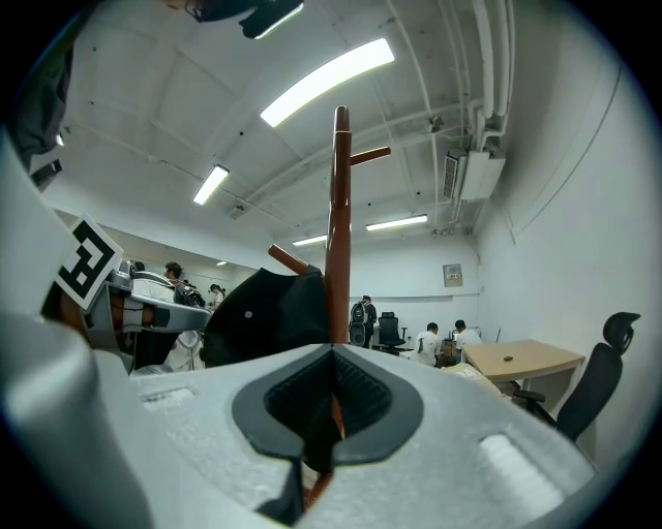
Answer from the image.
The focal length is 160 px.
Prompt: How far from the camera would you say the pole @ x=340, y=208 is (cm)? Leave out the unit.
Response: 19.6

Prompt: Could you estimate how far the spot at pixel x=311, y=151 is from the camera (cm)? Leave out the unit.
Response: 217.9

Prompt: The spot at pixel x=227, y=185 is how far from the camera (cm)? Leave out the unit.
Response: 281.3

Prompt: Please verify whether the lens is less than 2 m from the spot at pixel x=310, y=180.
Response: Nope

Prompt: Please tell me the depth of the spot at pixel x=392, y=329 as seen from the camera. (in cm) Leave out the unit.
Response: 355.2

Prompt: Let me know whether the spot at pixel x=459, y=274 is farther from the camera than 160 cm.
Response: Yep

